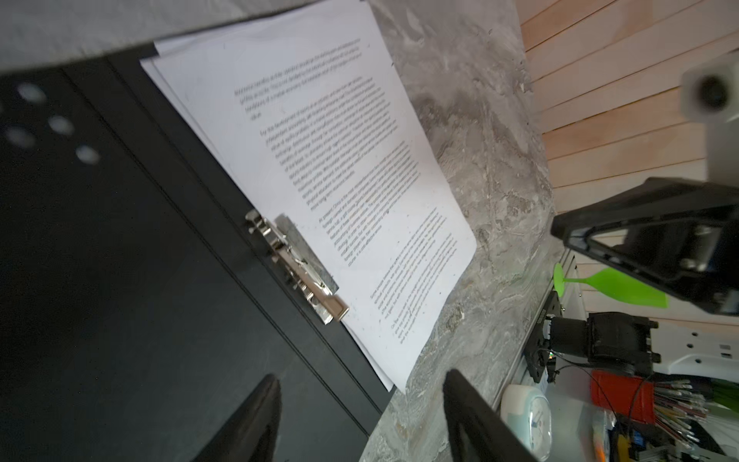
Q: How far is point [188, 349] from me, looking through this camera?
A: about 150 mm
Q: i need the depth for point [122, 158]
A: about 138 mm
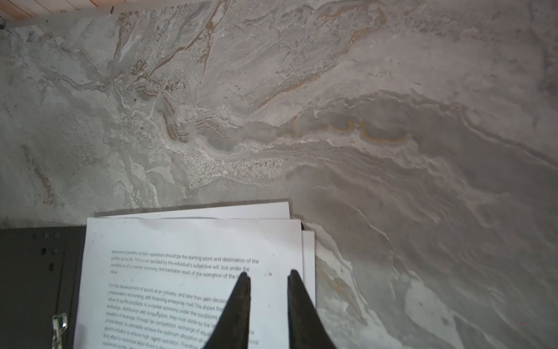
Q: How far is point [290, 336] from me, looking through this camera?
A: about 80 mm
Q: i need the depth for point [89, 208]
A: about 210 mm
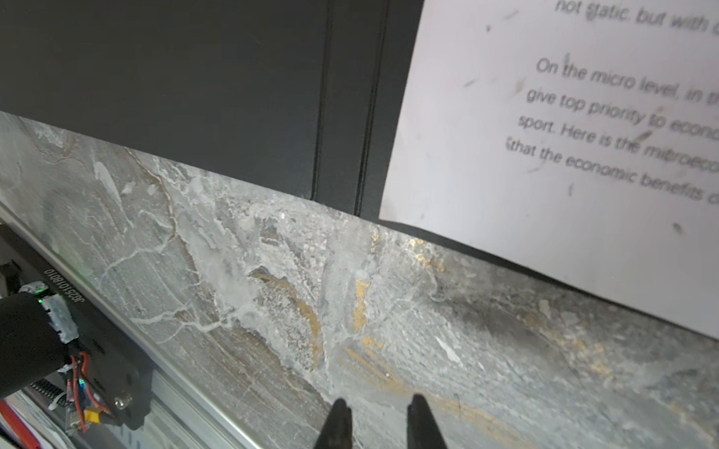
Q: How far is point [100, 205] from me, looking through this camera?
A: about 216 mm
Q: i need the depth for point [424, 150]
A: about 105 mm
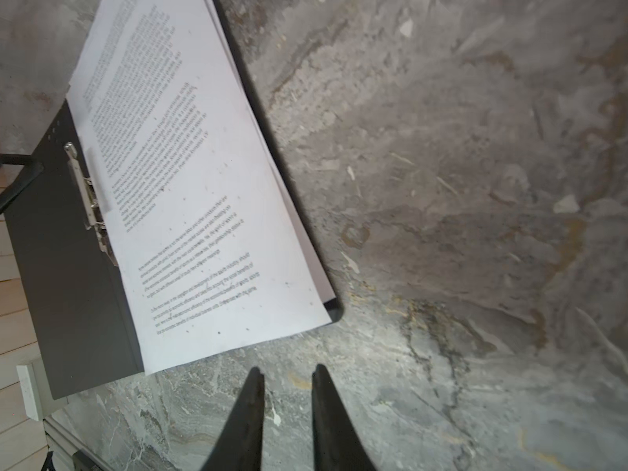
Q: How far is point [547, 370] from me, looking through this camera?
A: about 108 mm
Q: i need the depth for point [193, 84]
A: about 170 mm
